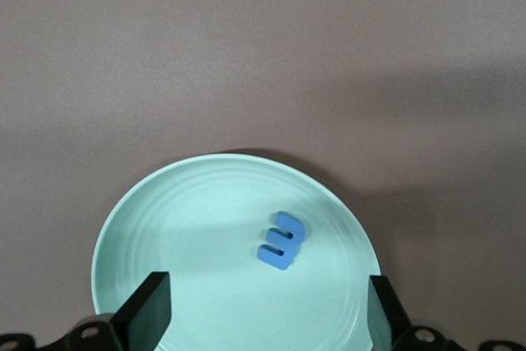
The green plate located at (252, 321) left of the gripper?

Yes

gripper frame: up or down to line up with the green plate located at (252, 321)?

Down

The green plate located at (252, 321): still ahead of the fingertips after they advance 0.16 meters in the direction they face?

No

